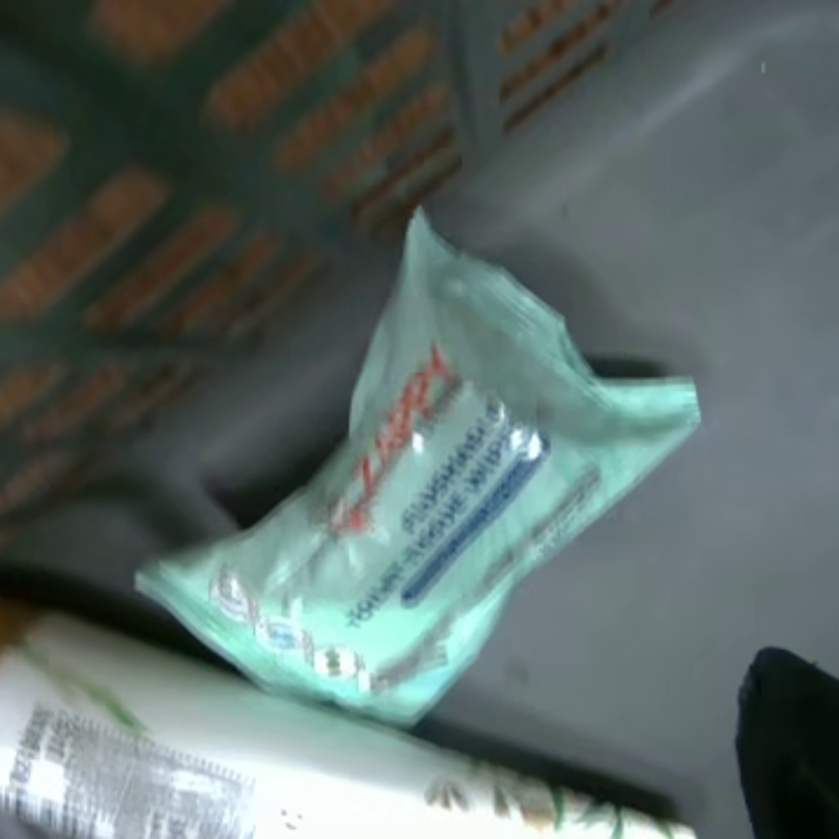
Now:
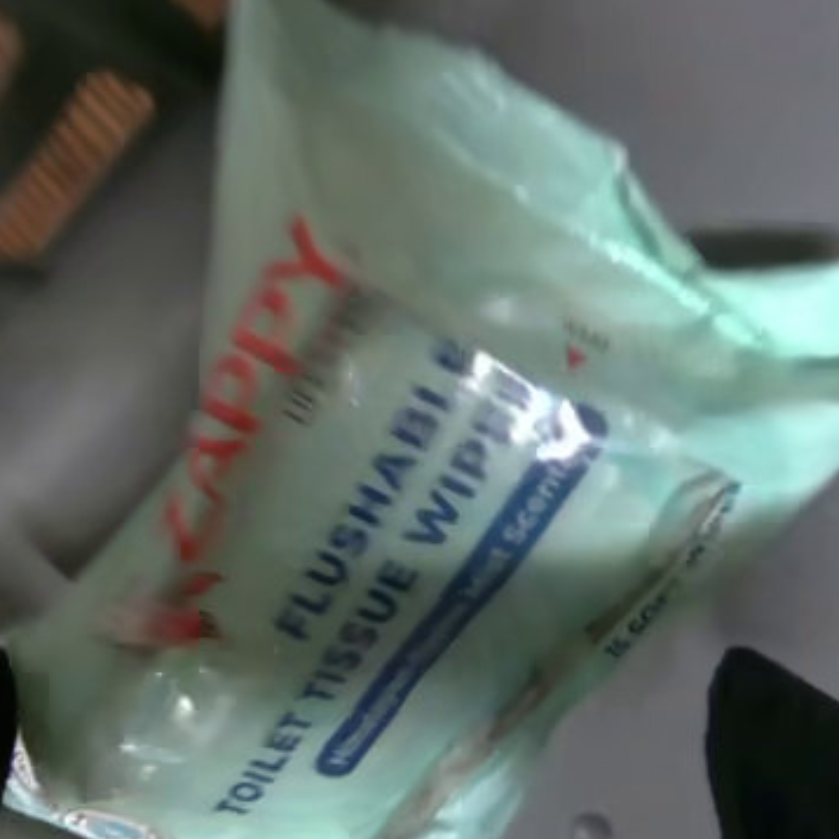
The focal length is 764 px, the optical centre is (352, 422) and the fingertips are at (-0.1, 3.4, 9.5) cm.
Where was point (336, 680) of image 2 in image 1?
[420, 555]
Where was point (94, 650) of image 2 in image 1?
[311, 531]
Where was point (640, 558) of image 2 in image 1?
[559, 504]
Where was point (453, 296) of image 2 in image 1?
[493, 382]
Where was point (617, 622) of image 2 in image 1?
[547, 533]
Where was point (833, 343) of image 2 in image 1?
[646, 418]
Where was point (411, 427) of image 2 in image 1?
[470, 442]
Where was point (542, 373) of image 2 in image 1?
[527, 419]
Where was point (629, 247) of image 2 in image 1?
[563, 365]
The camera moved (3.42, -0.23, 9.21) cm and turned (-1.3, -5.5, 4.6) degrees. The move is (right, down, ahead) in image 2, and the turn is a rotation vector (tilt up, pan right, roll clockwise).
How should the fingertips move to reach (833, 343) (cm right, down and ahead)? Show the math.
Match in image 1: (646, 418)
Lens distortion: small
Corrected for the turn = (646, 418) rotated by (1.3, 5.5, -4.6) degrees = (732, 372)
Shift in x = 732 - 833 = -101 px
Pixels from centre = 732 - 352 = 380 px
Depth = (focal length * move right - pixels from centre * move ahead) / shift = (764 * 3.42 - 380 * 9.21) / (-101) = (2612.88 - 3499.8) / (-101) = -886.92 / (-101) = 8.8 cm
Right of the camera = (x - centre x) * depth / focal length = (833 - 352) * 8.8 / 764 = 5.5 cm
Down from the camera = (y - centre y) * depth / focal length = (343 - 422) * 8.8 / 764 = -0.9 cm
Offset = (right, down, depth) - fingertips = (5.5, -0.9, 8.8) - (-0.1, 3.4, 9.5) = (5.6, -4.3, -0.7) cm
Between the fingers? no
